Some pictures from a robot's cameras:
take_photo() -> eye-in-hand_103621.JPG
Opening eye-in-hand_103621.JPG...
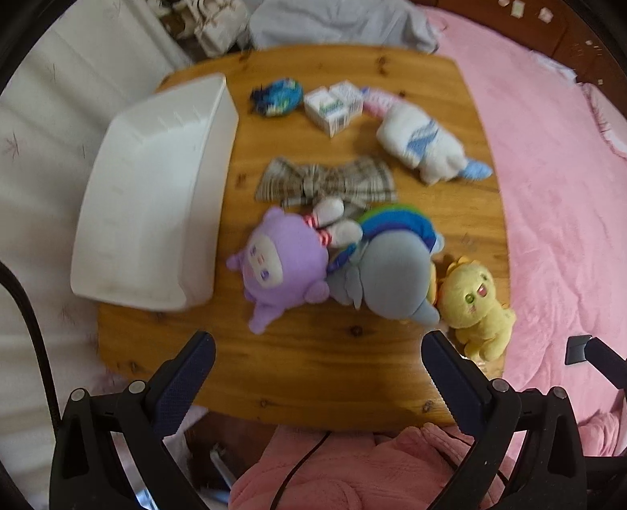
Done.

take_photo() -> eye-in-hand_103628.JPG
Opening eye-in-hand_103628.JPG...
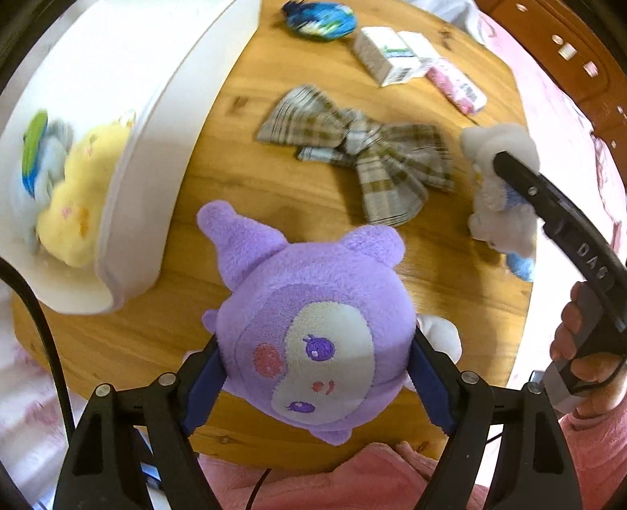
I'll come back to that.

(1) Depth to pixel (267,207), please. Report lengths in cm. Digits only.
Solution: 17.5
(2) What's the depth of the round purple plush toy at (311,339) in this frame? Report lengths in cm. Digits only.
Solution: 8.4
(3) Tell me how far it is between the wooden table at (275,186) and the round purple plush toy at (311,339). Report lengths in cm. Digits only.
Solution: 12.5
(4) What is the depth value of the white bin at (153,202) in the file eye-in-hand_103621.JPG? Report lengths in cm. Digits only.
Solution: 34.3
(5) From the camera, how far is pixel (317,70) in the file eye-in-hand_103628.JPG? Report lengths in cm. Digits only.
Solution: 18.4
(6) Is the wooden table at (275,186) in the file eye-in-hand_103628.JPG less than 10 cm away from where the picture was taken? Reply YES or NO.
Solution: NO
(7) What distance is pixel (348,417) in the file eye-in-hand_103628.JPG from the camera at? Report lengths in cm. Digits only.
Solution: 9.0
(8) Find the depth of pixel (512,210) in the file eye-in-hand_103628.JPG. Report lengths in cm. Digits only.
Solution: 12.4
